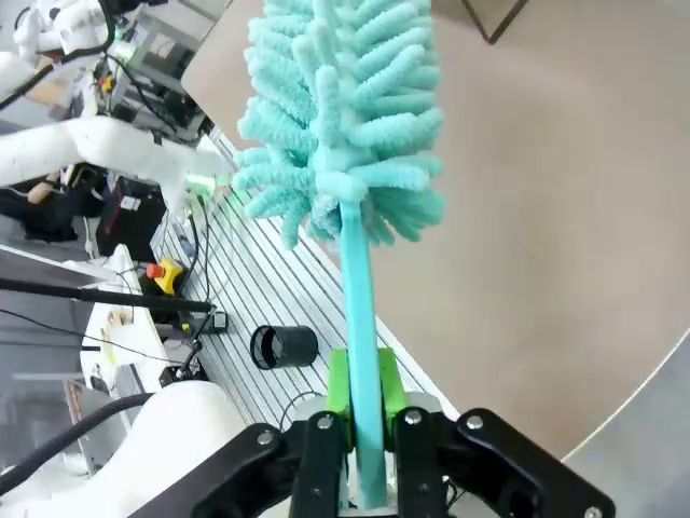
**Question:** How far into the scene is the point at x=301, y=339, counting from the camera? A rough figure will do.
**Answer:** 70 centimetres

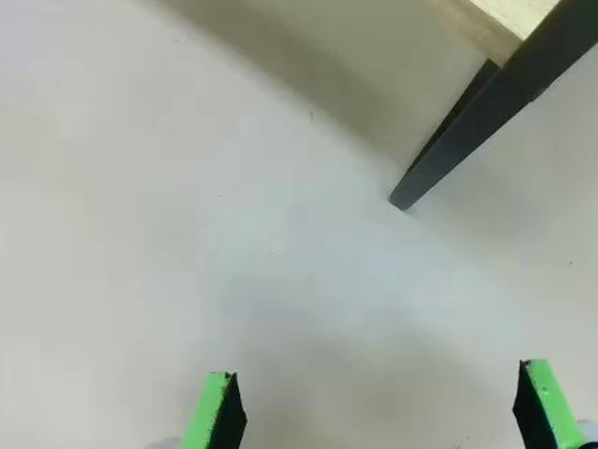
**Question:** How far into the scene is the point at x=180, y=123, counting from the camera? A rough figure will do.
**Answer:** 27 centimetres

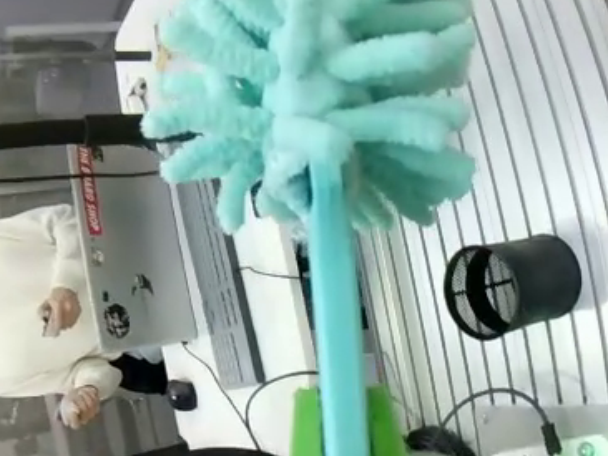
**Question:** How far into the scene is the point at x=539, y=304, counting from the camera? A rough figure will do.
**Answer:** 47 centimetres

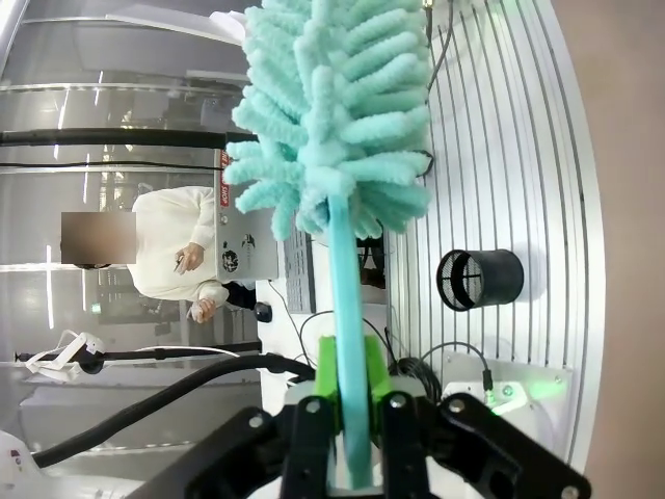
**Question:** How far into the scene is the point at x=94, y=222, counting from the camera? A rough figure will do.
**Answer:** 116 centimetres

